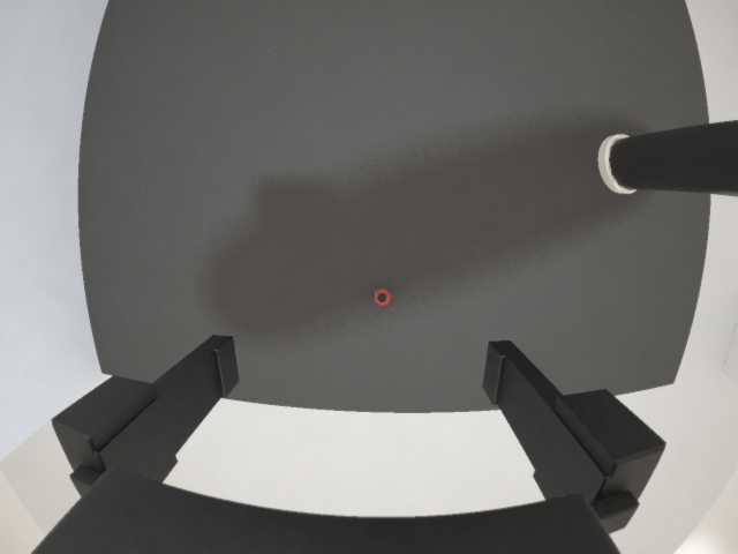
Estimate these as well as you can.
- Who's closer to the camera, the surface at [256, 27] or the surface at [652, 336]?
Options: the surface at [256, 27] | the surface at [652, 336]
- the surface at [256, 27]
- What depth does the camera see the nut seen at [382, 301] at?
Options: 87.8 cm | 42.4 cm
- 42.4 cm
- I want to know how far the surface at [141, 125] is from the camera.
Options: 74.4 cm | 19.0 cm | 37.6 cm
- 37.6 cm
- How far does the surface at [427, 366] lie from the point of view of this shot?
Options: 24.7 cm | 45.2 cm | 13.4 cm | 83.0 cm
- 45.2 cm
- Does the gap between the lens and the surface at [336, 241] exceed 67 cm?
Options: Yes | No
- No
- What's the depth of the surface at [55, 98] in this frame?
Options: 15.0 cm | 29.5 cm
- 29.5 cm
